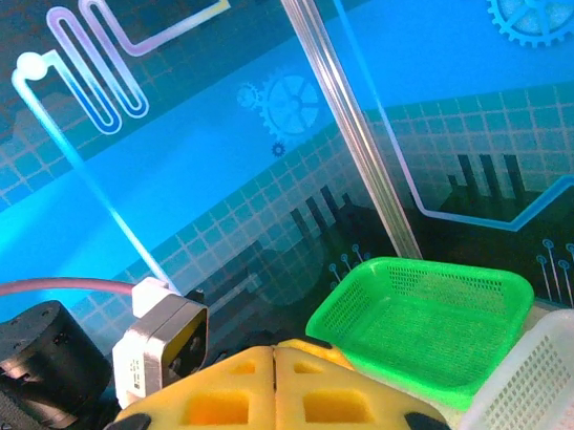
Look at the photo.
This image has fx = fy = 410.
Tell me how far it is between the spot at pixel column 241, row 60 and the spot at pixel column 537, row 384. Use inches. Digits only.
Answer:
27.7
How far from the camera would you say the spot at pixel column 36, row 214 is? Use inches. Digits only.
Answer:
24.9
What's the length of the vector from the spot at pixel column 533, row 422 to the spot at pixel column 246, row 224? Use inches. Digits only.
Answer:
21.7
Work out how far the spot at pixel column 365, row 98 is from the spot at pixel column 36, row 214. Use inches. Digits only.
Answer:
25.1
Who's farther from the camera here, the spot at pixel column 365, row 98 or the spot at pixel column 427, row 390?
Answer:
spot at pixel column 365, row 98
Could you estimate how far the spot at pixel column 537, row 384 is from the camera? Use inches. Digits only.
Answer:
22.7
What distance is the spot at pixel column 533, row 422 from the camera at? Use inches. Digits only.
Answer:
22.4
